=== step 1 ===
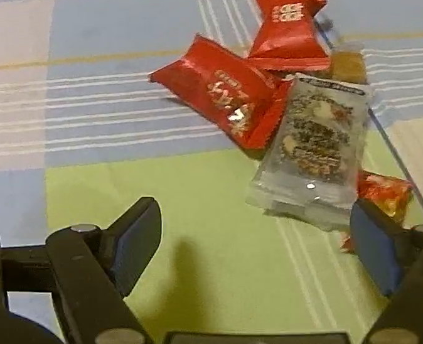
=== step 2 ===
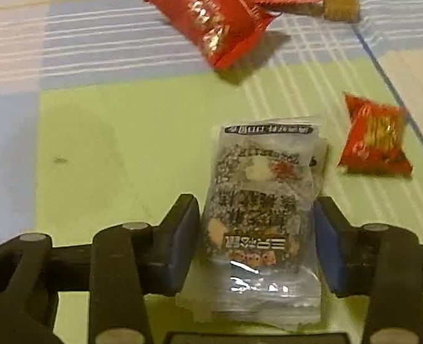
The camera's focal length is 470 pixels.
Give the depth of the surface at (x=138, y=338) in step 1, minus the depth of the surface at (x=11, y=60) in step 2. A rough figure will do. -159 millimeters
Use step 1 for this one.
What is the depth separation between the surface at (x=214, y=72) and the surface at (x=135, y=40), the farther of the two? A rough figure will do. 50 millimeters
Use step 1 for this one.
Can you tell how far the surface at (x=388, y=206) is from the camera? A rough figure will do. 199 millimeters
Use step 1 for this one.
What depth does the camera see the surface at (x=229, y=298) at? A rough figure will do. 183 millimeters
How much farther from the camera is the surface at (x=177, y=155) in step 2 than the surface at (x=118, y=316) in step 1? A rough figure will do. 124 millimeters
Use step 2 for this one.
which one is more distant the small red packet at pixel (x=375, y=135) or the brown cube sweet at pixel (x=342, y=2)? the brown cube sweet
